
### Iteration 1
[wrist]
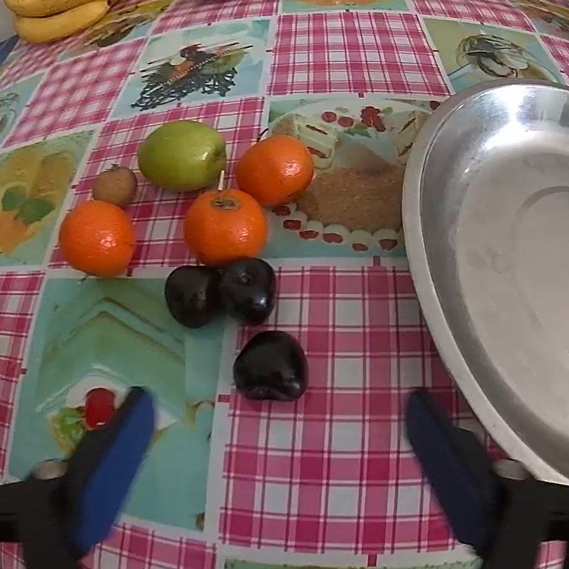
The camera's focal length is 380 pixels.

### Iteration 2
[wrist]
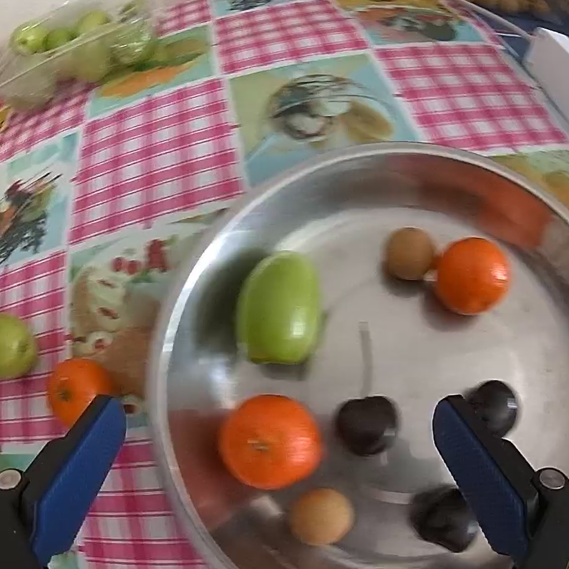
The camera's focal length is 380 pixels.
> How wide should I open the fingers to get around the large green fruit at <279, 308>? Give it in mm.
Approximately 37 mm.
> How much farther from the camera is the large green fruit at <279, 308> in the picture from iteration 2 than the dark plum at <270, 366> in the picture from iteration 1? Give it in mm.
21 mm.
